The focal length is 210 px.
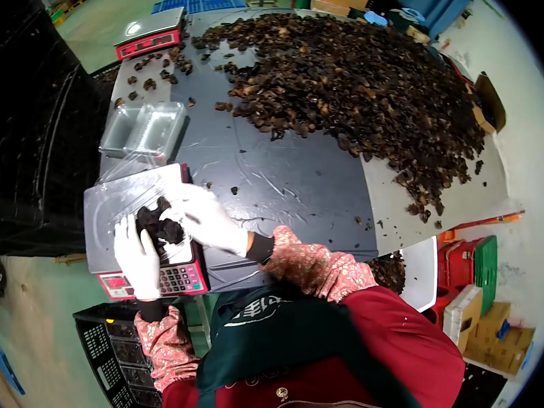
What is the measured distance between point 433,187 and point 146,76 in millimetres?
1139

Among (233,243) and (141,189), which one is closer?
(233,243)

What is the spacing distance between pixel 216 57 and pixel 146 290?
769mm

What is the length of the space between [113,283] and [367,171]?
795 mm

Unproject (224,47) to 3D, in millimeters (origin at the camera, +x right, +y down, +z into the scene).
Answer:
(-169, -609, 623)

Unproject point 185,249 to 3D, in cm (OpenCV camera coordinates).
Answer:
(-17.7, 9.3, 39.5)

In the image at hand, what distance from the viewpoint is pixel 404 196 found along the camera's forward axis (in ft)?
1.983

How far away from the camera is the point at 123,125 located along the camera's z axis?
1.573 ft

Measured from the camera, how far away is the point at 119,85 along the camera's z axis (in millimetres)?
529

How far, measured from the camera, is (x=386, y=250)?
0.561 meters

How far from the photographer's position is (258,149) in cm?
56.3

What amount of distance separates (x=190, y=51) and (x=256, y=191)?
2.089 ft

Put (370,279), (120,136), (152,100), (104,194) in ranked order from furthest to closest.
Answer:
(152,100), (120,136), (104,194), (370,279)

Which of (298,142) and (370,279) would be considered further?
(298,142)

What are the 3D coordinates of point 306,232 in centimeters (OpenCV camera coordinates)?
(9.1, 7.4, 53.8)

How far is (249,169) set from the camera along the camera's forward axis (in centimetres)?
54.9

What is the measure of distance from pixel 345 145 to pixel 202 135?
419 millimetres

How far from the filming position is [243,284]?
1.630ft

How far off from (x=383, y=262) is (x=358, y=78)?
86.0 centimetres

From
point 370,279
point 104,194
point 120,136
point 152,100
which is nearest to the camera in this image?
point 370,279

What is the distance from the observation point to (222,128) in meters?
0.560

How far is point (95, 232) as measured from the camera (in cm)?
35.8

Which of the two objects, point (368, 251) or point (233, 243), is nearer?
point (233, 243)
